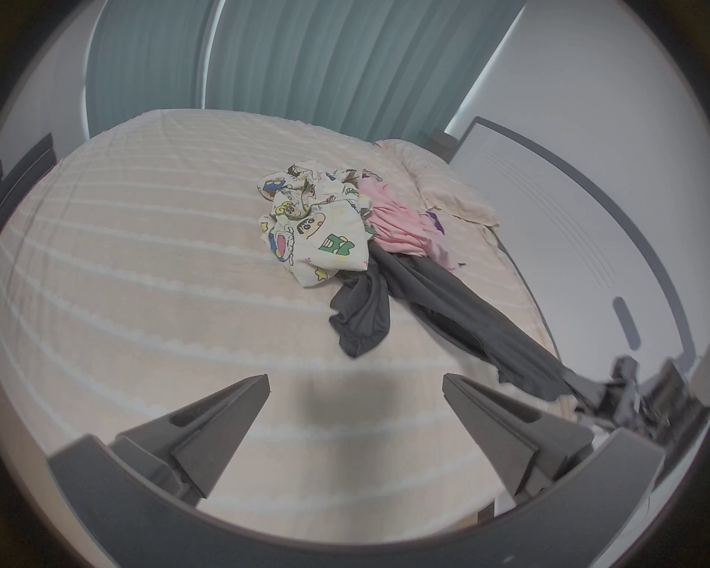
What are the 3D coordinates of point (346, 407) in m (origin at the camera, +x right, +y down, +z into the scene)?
(-0.009, 0.144, 0.201)

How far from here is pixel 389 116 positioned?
1110 mm

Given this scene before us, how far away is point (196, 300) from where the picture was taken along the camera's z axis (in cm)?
20.5

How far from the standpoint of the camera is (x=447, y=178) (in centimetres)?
64.8

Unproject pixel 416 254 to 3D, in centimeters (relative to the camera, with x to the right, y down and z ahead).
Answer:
(11.5, -5.4, 34.2)

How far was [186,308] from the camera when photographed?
193mm

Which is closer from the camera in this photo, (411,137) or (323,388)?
(323,388)

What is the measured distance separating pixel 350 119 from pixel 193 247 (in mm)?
1424

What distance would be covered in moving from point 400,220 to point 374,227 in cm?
5.0

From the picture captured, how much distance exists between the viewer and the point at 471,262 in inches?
20.57

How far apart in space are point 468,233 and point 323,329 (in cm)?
66.2

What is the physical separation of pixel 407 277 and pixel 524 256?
64.0 cm

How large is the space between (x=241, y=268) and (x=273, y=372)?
0.153 m

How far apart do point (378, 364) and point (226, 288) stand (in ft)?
0.752

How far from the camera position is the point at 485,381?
11.32 inches

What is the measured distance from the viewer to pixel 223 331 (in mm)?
199

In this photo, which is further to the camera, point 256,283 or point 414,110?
point 414,110

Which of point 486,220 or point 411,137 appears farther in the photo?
point 411,137

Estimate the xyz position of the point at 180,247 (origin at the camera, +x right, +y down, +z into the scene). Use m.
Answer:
(-0.268, -0.056, 0.232)

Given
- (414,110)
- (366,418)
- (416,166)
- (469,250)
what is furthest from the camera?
(414,110)

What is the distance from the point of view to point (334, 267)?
247 millimetres

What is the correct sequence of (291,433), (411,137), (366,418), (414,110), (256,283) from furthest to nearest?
1. (411,137)
2. (414,110)
3. (256,283)
4. (366,418)
5. (291,433)

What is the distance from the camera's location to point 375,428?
0.195 metres
